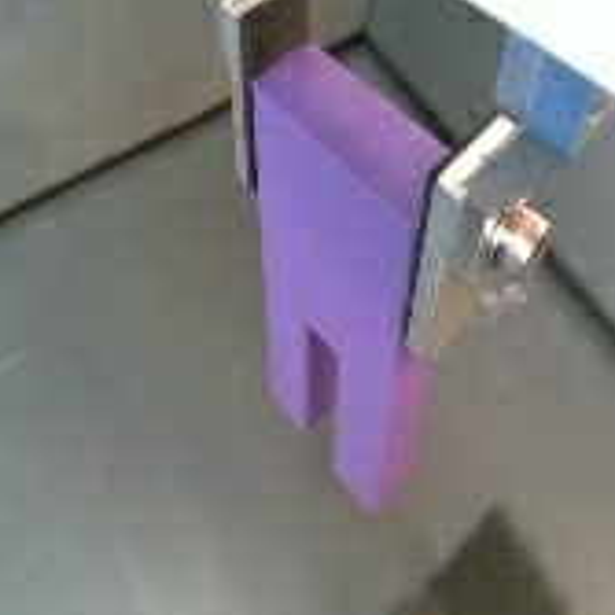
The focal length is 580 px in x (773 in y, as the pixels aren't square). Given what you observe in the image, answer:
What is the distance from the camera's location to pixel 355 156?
0.439 ft

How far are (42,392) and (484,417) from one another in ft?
0.708

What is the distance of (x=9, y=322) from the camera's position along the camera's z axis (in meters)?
0.297

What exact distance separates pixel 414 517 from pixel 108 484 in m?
0.139

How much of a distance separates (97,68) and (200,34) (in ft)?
0.208

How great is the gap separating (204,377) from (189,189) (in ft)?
0.323

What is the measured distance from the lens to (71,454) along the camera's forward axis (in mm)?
264

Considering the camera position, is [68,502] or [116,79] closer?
[68,502]

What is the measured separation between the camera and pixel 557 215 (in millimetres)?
320

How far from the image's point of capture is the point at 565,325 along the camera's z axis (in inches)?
12.12

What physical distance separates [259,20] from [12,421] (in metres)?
0.204

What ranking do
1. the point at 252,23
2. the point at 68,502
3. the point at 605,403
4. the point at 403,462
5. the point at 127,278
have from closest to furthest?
the point at 252,23 < the point at 403,462 < the point at 68,502 < the point at 605,403 < the point at 127,278

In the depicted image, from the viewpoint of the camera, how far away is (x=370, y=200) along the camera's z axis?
13.0 cm

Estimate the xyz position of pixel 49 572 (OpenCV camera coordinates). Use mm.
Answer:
(-110, 85, 240)

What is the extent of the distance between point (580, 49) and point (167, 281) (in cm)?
26.5

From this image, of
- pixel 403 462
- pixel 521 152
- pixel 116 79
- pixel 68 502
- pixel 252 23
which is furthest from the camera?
pixel 116 79

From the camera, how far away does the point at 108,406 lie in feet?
0.907

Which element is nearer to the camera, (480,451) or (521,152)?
(521,152)

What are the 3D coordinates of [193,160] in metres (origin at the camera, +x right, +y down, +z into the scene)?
(-0.069, -0.067, 0.355)

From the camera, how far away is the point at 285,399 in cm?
21.5

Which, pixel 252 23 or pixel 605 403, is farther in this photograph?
pixel 605 403

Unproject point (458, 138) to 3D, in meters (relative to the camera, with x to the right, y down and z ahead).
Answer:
(0.093, -0.078, 0.360)

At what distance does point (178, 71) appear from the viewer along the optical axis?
0.355 m
